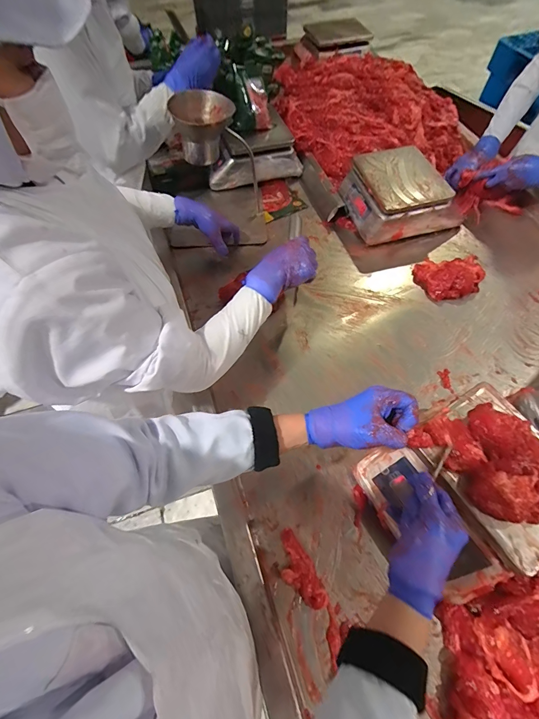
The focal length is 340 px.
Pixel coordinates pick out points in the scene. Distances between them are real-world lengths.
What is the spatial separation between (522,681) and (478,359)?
0.52 metres

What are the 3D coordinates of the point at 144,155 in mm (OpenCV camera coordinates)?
(-304, -496, 820)

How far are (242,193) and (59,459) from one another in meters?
0.89

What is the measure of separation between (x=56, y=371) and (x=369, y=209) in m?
0.78

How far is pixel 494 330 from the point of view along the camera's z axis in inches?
29.65

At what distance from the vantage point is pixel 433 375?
2.317 feet

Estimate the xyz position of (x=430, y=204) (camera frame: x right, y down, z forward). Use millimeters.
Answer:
(392, -375, 818)

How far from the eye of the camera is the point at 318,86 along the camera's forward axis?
106.5 cm

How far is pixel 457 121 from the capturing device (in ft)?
3.46

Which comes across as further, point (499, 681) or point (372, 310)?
point (372, 310)

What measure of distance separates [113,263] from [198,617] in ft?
1.21

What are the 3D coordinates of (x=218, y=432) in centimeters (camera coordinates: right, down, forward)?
(-5.9, 8.5, 38.9)

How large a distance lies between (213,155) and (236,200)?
0.15 metres

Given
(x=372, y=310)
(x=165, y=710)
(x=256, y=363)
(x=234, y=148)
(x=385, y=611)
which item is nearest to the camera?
(x=165, y=710)

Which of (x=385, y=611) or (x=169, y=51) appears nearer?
(x=385, y=611)

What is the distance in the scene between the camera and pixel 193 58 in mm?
726

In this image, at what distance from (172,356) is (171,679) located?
0.32 m

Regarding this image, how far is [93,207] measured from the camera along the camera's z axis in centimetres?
47.1

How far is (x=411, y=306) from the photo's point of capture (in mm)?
789

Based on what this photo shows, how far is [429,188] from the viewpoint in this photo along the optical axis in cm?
81.7

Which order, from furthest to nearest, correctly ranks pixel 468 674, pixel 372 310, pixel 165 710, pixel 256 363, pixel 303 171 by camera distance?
pixel 303 171, pixel 372 310, pixel 256 363, pixel 468 674, pixel 165 710

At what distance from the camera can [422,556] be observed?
0.37m

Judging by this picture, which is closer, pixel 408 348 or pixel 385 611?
pixel 385 611
